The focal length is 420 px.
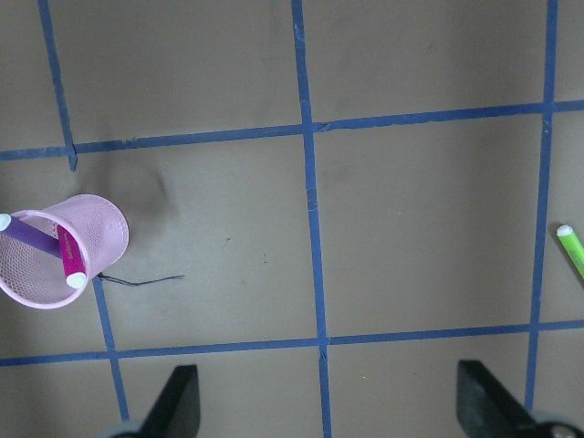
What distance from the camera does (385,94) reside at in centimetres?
41.9

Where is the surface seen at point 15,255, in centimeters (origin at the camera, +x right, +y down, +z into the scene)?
(-25.4, 3.3, 38.5)

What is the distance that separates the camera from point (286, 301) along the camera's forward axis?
18.78 inches

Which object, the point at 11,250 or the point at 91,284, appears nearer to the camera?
the point at 11,250

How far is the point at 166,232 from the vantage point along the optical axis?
460mm

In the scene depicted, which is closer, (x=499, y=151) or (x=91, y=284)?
(x=499, y=151)

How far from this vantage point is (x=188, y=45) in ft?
1.354

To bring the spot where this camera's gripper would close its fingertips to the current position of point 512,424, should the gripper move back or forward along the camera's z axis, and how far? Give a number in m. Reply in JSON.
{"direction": "back", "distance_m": 0.051}

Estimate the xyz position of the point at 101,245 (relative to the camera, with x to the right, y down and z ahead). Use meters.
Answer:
(-0.179, 0.025, 0.396)

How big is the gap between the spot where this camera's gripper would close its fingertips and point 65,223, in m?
0.291

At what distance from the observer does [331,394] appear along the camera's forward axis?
19.88 inches

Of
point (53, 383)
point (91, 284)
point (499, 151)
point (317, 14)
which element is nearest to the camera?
point (317, 14)

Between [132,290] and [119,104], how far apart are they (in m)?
0.203

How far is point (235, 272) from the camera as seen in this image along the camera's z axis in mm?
470

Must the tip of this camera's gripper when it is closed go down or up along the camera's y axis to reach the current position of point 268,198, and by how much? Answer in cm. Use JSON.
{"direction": "up", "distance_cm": 7.9}

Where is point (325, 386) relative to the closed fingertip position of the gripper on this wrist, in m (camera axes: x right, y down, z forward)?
(0.025, 0.140, 0.342)

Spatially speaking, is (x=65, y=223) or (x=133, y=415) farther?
(x=133, y=415)

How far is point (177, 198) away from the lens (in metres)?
0.451

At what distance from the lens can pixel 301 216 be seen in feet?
1.484

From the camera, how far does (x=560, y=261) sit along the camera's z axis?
45.7cm

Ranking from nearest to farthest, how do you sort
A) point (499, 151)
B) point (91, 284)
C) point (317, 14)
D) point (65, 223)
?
point (65, 223), point (317, 14), point (499, 151), point (91, 284)

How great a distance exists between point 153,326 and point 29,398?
0.192 metres

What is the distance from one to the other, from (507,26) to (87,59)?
40.9 cm

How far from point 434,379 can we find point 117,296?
0.379 metres

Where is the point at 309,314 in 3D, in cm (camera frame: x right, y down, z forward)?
(1.8, 10.8, 48.0)

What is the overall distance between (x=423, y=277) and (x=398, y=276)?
28mm

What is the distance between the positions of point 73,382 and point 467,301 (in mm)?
472
